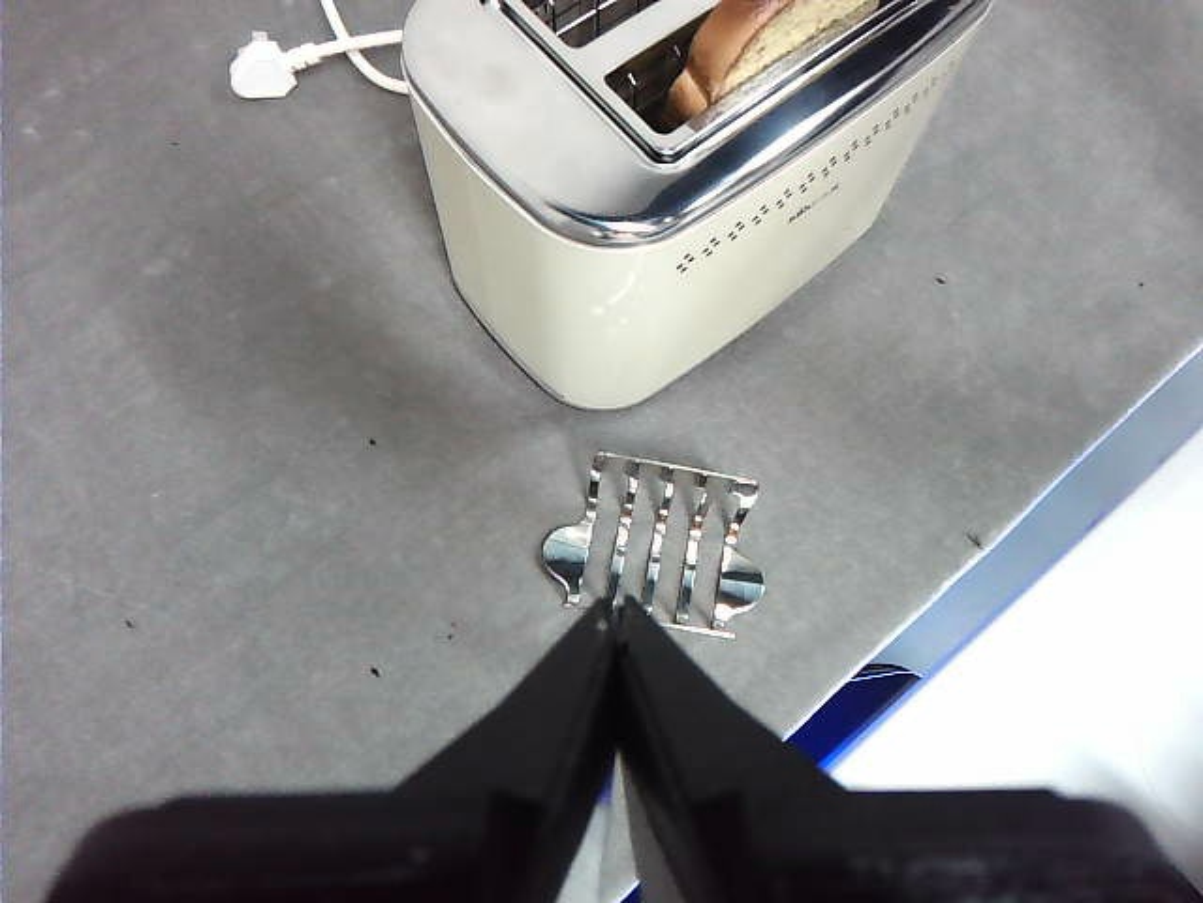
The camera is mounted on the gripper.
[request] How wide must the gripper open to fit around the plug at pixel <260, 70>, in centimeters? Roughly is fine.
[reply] 4 cm.
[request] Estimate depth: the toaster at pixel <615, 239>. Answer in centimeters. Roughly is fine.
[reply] 31 cm.
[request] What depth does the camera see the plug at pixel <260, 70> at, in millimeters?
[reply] 530 mm.
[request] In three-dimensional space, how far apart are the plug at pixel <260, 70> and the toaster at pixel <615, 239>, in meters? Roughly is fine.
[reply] 0.35 m.
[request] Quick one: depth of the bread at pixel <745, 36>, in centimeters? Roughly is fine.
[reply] 33 cm.
